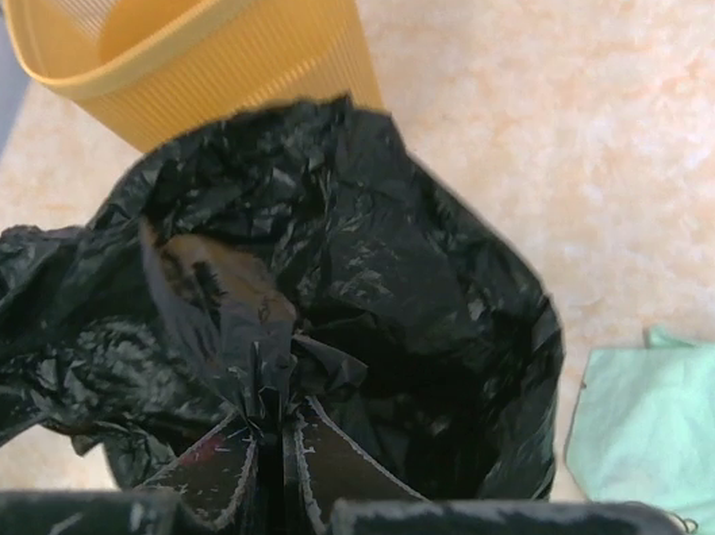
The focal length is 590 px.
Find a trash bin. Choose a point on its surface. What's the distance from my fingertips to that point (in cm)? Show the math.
Where the fingertips would meet: at (279, 378), depth ≈ 14.9 cm
Trash bin: at (169, 46), depth ≈ 36.6 cm
Ahead = object depth − fingertip depth = 36.6 − 14.9 = 21.7 cm
Right of the fingertips ≈ -7.5 cm
Down from the fingertips ≈ -17.8 cm
Straight-line distance = √(ahead² + right² + down²) = √(21.7² + (-7.5)² + (-17.8)²) = 29.1 cm
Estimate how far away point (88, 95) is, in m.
0.385
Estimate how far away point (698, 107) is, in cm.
51.9
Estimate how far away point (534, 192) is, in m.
0.551
